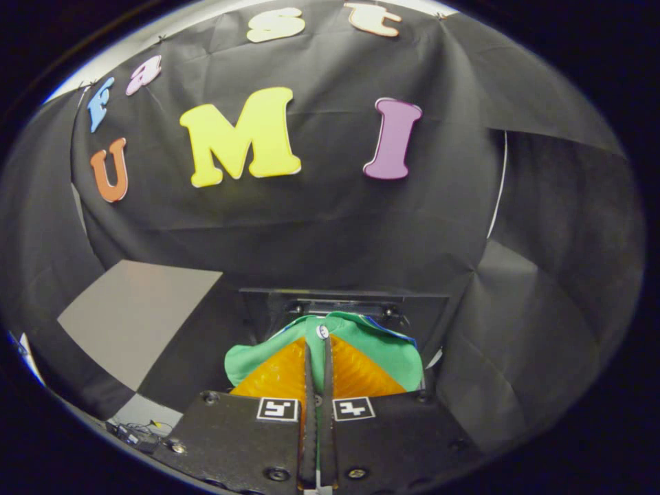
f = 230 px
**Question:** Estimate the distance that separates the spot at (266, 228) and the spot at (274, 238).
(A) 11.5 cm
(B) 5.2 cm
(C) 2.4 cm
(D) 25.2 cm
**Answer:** (B)

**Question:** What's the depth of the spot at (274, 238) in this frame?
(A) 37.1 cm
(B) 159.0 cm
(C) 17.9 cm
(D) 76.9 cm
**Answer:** (D)

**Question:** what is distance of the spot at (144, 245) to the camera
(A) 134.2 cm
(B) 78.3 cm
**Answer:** (B)

